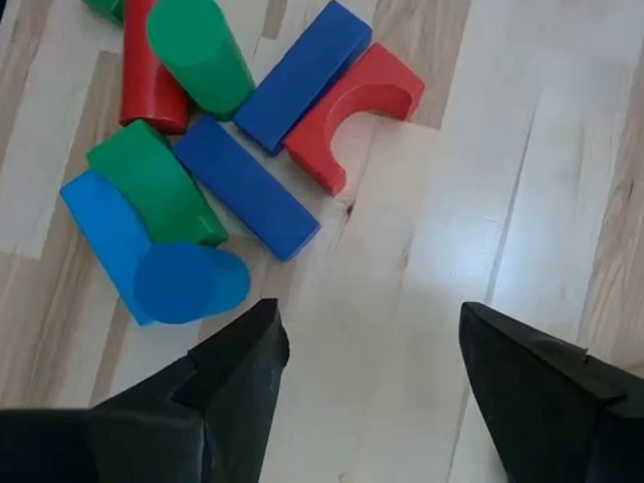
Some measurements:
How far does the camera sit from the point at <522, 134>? 211 mm.
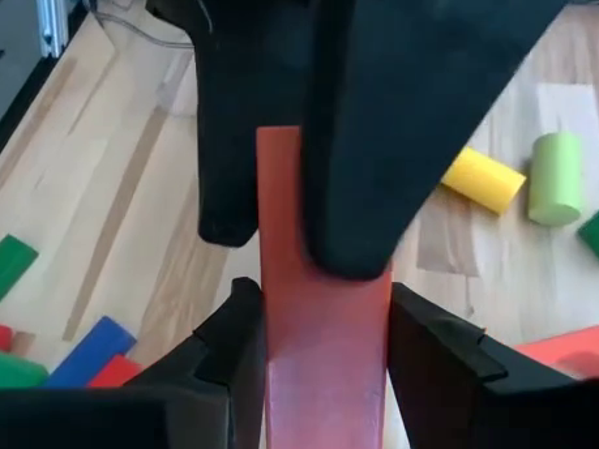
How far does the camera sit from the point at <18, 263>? 302 mm.
